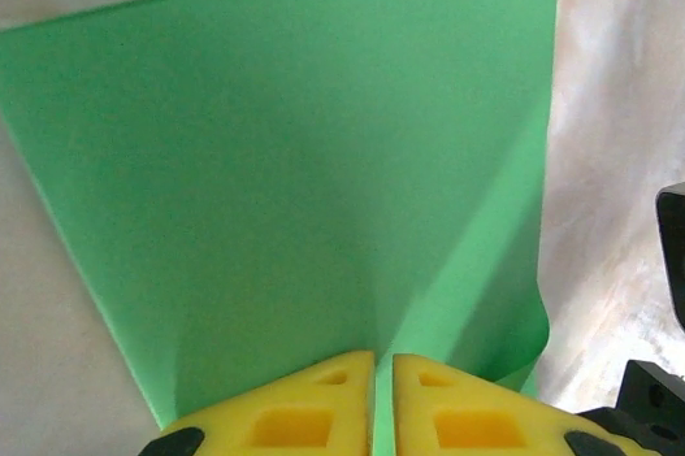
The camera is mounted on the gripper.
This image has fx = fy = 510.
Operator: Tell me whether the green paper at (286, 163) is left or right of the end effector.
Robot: Left
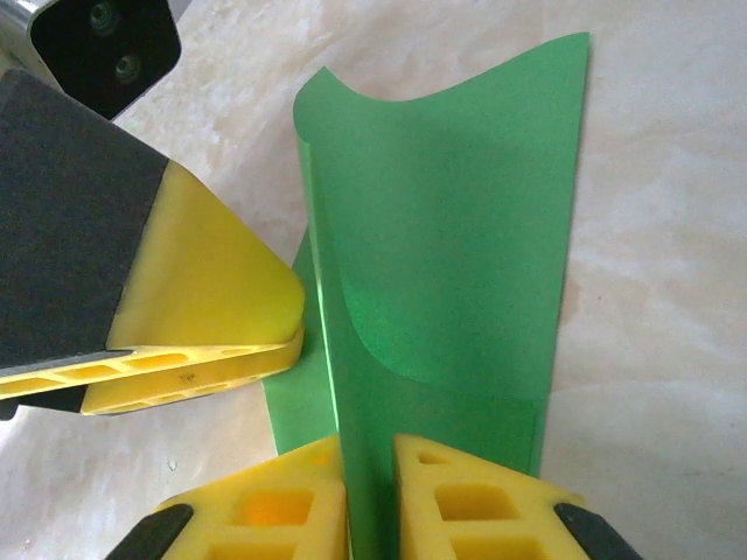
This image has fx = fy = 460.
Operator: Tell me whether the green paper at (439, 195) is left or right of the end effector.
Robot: Right
